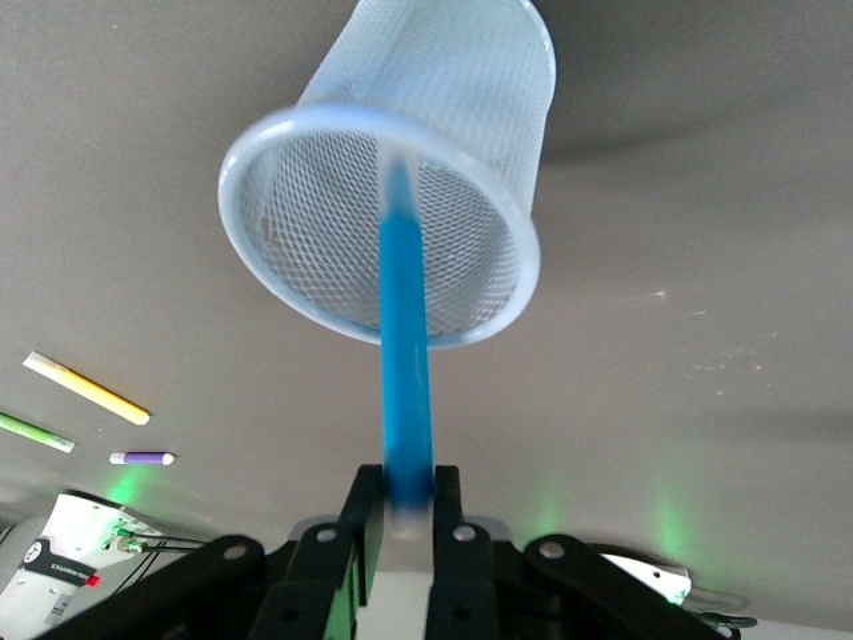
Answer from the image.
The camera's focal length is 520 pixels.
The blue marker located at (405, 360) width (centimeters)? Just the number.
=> 1
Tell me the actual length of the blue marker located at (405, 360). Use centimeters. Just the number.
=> 10
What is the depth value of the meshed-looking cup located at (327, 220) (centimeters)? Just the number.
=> 18
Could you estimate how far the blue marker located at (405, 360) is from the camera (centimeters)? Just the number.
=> 13
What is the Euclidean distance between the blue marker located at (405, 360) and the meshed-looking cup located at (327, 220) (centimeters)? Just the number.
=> 7
